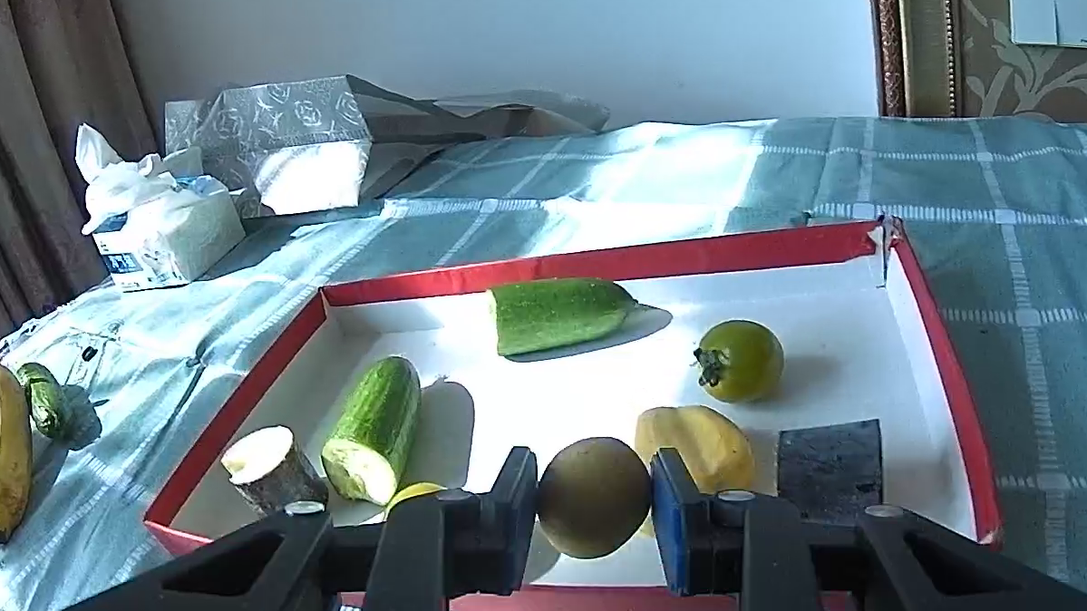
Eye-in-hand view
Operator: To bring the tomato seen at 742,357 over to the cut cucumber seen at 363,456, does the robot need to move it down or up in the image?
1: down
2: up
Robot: 1: down
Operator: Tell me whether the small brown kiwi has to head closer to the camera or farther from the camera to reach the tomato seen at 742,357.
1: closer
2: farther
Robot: 2: farther
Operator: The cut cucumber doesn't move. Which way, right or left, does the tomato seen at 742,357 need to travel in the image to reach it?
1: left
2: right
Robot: 1: left
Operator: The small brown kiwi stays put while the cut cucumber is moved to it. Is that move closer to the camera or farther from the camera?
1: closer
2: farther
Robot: 1: closer
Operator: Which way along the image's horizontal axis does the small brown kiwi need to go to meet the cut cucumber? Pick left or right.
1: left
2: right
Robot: 1: left
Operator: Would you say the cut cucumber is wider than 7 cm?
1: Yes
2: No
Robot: 2: No
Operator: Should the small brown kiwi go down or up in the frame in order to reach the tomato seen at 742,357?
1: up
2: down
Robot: 1: up
